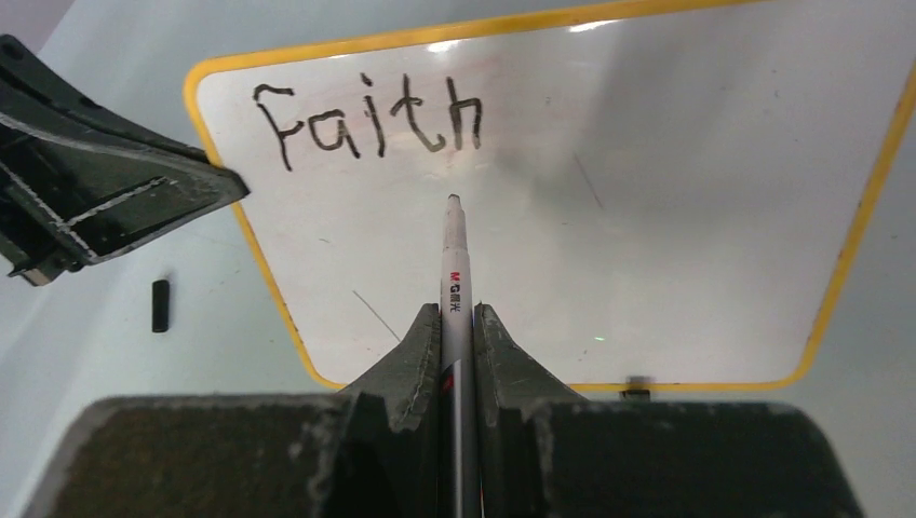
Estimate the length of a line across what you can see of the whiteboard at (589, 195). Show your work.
True span ≈ 28.7 cm
Edge pixels: (252, 195), (877, 195)
Span in pixels = 877 − 252 = 625 px
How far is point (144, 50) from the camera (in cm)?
46.6
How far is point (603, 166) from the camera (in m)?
0.204
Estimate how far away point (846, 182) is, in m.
0.195
